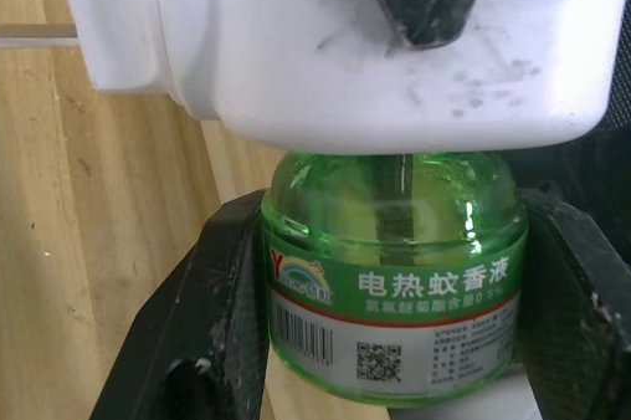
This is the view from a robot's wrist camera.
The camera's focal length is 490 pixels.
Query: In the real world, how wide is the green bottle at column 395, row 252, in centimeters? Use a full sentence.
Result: To grasp the green bottle at column 395, row 252, the gripper must open about 3.7 cm.
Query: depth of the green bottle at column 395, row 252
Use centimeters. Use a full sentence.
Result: In this image, the depth of the green bottle at column 395, row 252 is roughly 6.2 cm.
